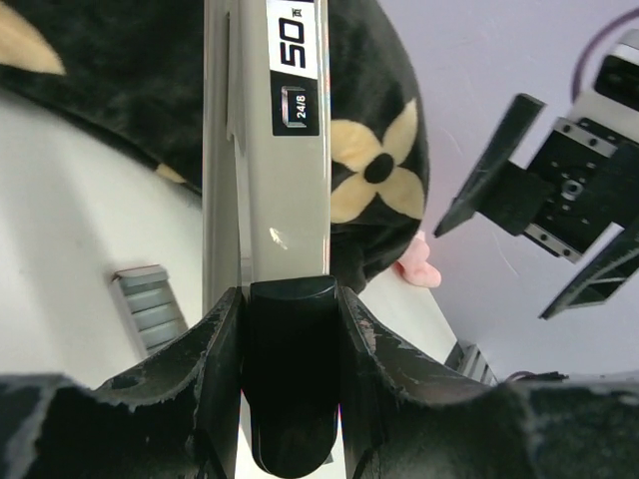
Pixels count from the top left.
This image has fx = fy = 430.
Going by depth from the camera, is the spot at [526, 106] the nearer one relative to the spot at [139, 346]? Nope
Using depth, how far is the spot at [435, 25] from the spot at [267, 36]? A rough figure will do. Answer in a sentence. The distance from the spot at [435, 25] to the spot at [267, 36] is 83cm.
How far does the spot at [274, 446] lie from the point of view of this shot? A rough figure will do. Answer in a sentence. The estimated depth of the spot at [274, 446] from the camera is 12cm.
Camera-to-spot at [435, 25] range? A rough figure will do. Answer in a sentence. The range from the camera to the spot at [435, 25] is 84cm.
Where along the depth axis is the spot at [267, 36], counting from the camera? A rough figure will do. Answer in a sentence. The spot at [267, 36] is at a depth of 12cm.
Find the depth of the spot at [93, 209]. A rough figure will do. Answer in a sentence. The spot at [93, 209] lies at roughly 30cm from the camera.
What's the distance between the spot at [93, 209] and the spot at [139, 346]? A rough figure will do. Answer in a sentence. The actual distance between the spot at [93, 209] and the spot at [139, 346] is close to 11cm.
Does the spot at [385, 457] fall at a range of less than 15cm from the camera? Yep
